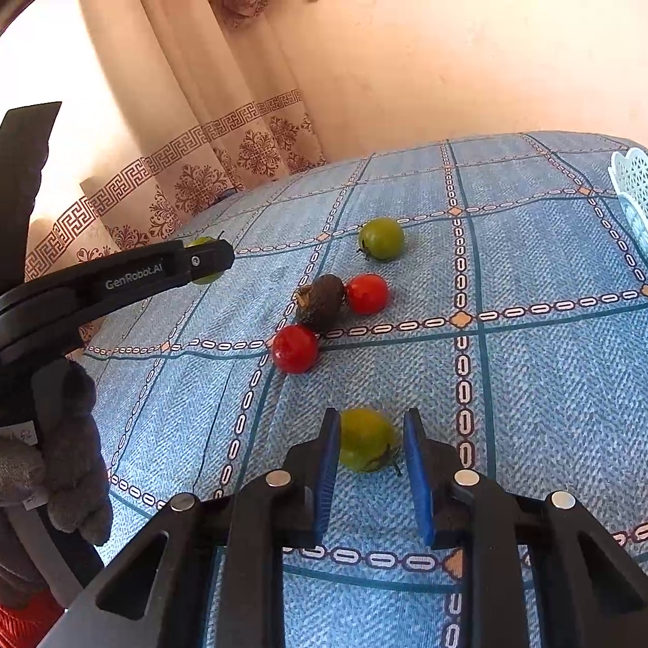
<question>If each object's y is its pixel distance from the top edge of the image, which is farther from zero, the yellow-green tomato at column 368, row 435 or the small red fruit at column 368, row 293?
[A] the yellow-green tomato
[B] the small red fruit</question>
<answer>A</answer>
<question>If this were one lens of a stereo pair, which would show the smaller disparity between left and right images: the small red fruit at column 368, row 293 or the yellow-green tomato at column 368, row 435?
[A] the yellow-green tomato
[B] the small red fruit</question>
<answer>B</answer>
